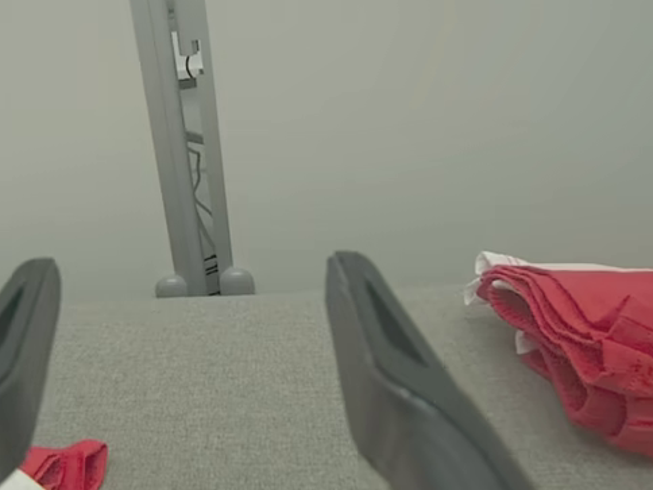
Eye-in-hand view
- nearer item, the point at column 514, row 400 vs the point at column 381, row 26: the point at column 514, row 400
- camera-to-point at column 278, row 359 distance: 0.384 m
- depth at the point at column 189, row 405: 0.339 m
- which nearer the point at column 609, row 396 vs the point at column 74, row 347: the point at column 609, row 396
- measured depth of the point at column 259, row 386: 0.357 m
- 3D distance between the point at column 514, row 400 and the point at column 381, row 26: 0.424 m
